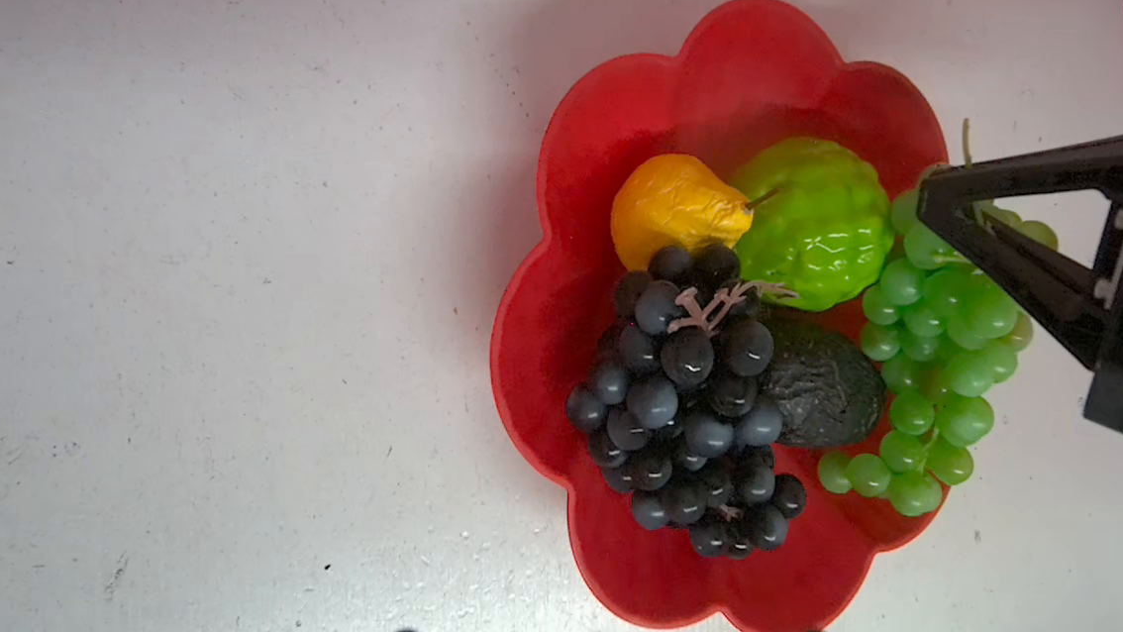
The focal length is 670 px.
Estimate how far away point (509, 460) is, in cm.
28.9
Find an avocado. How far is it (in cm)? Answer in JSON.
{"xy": [823, 383], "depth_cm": 28.8}
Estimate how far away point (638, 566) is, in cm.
27.2
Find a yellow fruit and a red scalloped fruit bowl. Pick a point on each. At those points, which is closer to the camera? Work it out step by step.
Yellow fruit: pixel (677, 205), depth ≈ 26.0 cm
Red scalloped fruit bowl: pixel (757, 81), depth ≈ 30.1 cm
Compare the depths: 26.0 < 30.1
Closer: yellow fruit
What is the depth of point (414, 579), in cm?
27.3
